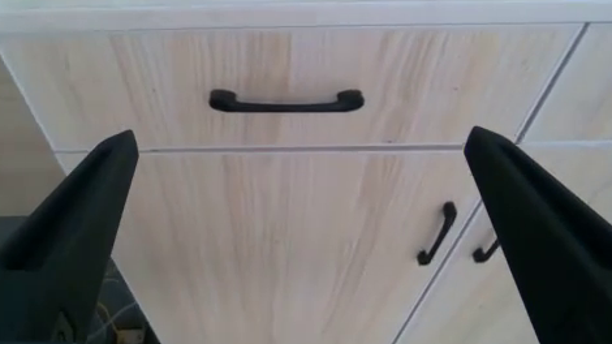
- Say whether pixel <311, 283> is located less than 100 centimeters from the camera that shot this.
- Yes
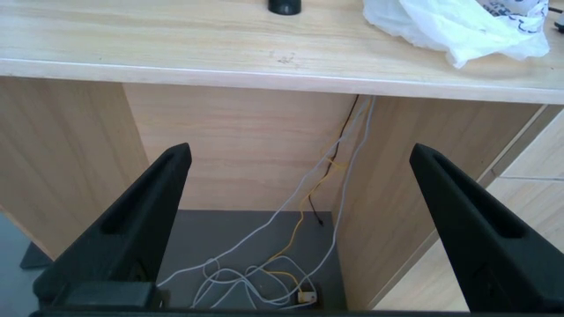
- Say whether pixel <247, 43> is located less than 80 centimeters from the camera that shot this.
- Yes
